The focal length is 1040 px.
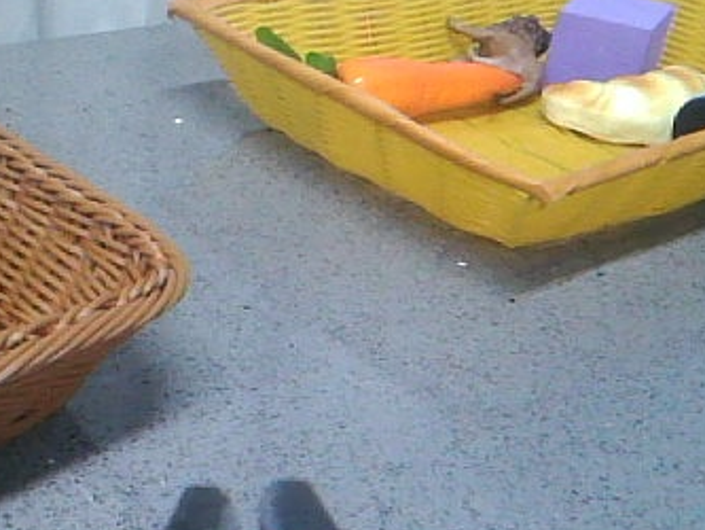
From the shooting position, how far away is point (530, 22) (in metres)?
0.748

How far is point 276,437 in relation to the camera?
0.383m

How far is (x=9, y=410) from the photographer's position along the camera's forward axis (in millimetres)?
319

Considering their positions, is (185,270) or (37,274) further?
(37,274)

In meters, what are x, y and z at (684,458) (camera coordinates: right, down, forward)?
(0.125, 0.074, 0.410)

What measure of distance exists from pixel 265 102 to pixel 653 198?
21.2 centimetres

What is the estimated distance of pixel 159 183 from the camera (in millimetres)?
549

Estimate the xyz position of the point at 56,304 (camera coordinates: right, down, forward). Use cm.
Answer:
(-11.1, 1.4, 38.2)

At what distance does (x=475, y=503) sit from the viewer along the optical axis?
369 mm

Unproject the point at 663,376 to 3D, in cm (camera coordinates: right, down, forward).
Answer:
(13.1, 4.7, 45.8)

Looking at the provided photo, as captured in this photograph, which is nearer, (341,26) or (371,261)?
(371,261)

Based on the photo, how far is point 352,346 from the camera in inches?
17.42

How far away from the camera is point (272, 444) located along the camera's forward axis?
1.243 feet

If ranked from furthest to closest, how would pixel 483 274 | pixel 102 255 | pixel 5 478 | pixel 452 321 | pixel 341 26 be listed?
pixel 341 26 → pixel 483 274 → pixel 452 321 → pixel 102 255 → pixel 5 478

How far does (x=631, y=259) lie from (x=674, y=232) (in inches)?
1.96

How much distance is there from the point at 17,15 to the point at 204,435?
1.435 ft

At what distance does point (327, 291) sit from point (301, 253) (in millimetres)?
35

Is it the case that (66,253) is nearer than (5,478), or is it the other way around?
(5,478)

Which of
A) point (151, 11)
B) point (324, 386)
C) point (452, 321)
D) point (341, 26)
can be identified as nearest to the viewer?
point (324, 386)

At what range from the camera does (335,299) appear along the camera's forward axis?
47.2 cm

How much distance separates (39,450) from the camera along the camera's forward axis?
35.5 centimetres

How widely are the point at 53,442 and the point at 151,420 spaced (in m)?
0.037

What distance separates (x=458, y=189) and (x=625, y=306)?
0.096 meters
